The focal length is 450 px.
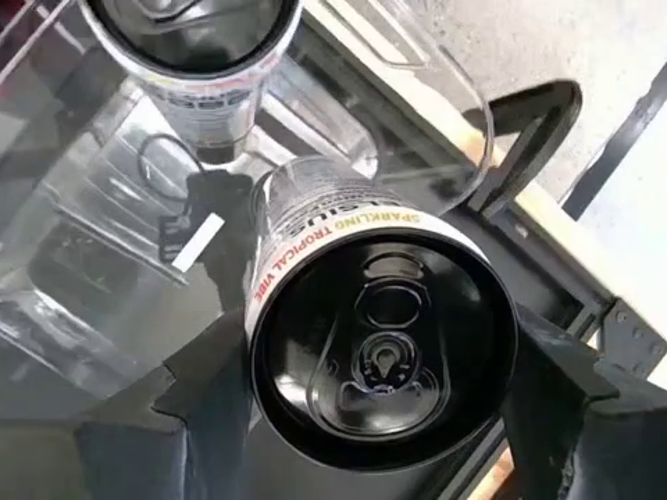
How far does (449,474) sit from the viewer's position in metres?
0.33

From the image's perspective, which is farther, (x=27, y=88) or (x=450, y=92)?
(x=450, y=92)

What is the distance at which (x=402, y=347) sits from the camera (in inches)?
3.42

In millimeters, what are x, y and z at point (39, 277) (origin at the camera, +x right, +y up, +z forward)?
(-172, -16, 254)

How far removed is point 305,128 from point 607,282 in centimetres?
23.8

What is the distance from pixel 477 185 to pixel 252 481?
24.8 cm

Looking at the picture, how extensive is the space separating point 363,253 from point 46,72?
25.2 centimetres

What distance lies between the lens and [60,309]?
25.9 centimetres

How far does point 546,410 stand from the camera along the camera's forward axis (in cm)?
7.0

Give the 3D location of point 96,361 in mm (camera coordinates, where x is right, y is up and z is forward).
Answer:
(-145, -69, 268)

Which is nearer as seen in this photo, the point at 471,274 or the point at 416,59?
the point at 471,274

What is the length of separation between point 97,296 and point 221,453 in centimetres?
22.4

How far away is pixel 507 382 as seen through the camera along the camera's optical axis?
0.08 metres

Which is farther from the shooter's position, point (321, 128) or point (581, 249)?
point (581, 249)

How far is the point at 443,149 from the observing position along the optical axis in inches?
11.57

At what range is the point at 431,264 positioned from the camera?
84 millimetres

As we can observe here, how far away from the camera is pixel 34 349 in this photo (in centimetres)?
25.9

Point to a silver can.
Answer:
(193, 56)
